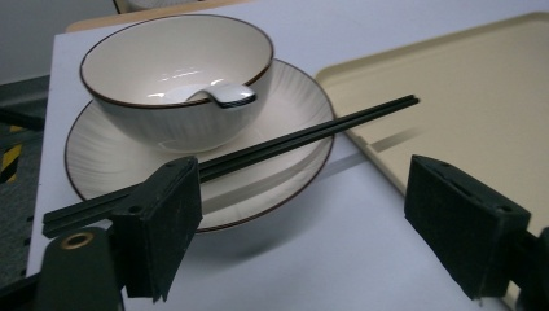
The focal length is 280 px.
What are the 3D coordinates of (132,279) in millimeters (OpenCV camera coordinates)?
(-34, 30, 67)

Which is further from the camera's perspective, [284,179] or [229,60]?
[229,60]

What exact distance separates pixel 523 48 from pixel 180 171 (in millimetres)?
415

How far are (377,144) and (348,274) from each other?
0.341ft

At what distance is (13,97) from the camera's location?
1.178m

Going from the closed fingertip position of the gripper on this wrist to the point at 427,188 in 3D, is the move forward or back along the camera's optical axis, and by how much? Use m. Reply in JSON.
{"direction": "back", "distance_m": 0.029}

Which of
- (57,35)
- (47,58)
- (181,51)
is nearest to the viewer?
(181,51)

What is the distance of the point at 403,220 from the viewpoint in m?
0.177

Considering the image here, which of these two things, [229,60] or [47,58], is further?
[47,58]

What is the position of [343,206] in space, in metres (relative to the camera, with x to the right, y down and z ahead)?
(0.046, 0.034, 0.183)

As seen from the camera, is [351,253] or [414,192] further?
[351,253]

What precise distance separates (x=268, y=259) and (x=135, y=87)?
146 mm

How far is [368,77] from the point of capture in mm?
279

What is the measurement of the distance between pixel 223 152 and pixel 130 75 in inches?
3.25

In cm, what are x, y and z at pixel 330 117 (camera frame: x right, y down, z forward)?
(4.0, -2.6, 19.6)

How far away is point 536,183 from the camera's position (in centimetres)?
19.3

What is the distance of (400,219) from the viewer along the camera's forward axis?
0.582ft

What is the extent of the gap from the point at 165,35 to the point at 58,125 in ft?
0.405

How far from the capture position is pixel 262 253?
0.162 meters

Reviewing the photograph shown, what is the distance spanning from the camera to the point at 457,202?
0.073 metres

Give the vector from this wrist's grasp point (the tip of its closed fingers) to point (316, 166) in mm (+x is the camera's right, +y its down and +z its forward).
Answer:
(16, 0, 58)

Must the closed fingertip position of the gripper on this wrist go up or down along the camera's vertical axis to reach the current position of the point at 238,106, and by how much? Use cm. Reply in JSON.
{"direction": "up", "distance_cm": 2.6}

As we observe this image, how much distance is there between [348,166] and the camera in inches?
8.11

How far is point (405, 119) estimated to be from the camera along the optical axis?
0.237 metres

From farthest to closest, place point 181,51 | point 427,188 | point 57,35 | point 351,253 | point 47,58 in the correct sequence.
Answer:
point 47,58, point 57,35, point 181,51, point 351,253, point 427,188

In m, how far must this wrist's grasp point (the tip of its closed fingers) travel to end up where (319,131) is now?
0.066

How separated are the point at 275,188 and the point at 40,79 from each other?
1.449 meters
